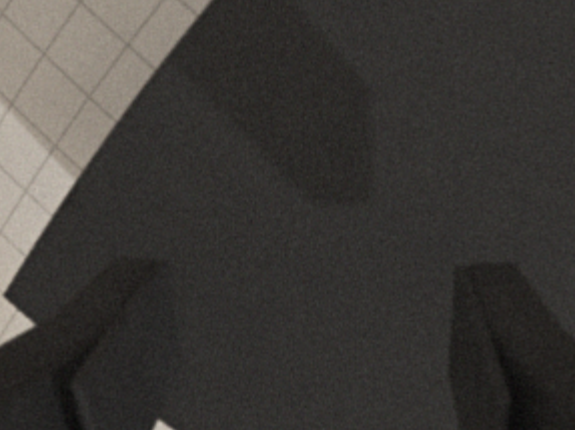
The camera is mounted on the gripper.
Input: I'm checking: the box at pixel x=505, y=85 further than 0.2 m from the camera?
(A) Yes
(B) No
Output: B
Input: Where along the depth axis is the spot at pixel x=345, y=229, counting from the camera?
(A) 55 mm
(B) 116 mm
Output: B
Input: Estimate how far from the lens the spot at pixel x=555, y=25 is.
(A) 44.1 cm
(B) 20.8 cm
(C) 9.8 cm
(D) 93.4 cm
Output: C
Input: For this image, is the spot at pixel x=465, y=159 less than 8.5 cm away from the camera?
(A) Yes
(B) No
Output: B
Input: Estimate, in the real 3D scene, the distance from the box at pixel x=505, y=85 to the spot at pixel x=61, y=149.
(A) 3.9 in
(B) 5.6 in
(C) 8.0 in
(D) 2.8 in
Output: B
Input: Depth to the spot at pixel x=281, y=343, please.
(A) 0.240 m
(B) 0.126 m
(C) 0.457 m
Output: B
